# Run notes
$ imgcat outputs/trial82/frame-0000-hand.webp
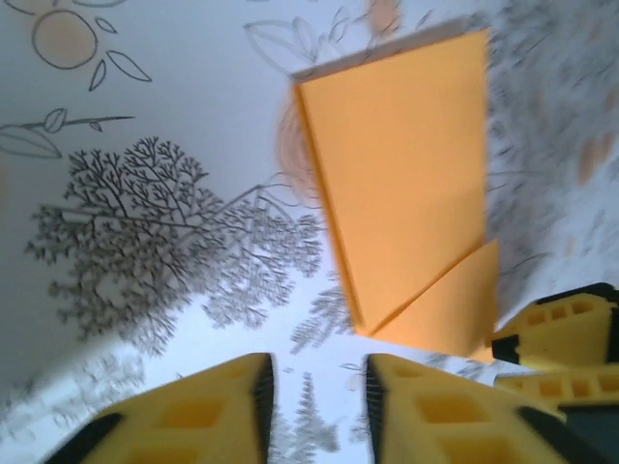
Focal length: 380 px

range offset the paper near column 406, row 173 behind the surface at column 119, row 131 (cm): 6.6
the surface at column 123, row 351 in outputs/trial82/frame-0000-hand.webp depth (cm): 10.3
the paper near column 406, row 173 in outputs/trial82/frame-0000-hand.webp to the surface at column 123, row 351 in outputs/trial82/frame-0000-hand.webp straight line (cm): 12.2
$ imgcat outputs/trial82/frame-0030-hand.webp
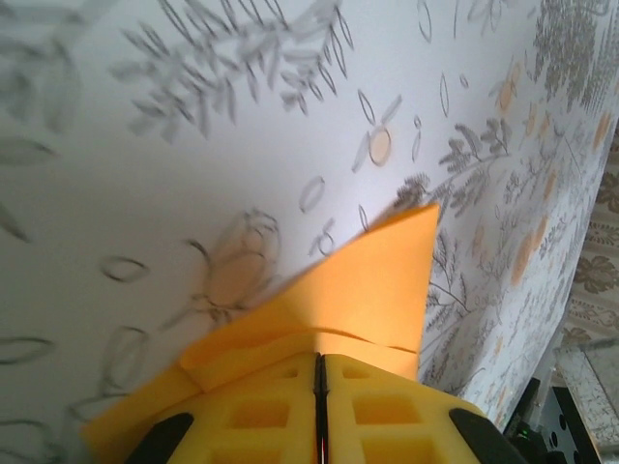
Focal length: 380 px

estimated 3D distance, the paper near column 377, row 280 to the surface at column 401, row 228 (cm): 1.7
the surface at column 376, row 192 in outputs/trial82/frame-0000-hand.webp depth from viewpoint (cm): 15.0
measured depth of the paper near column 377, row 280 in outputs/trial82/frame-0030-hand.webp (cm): 10.6
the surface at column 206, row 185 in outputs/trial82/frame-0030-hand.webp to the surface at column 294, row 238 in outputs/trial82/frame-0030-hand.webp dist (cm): 2.5
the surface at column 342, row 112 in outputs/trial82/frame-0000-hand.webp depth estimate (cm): 13.2
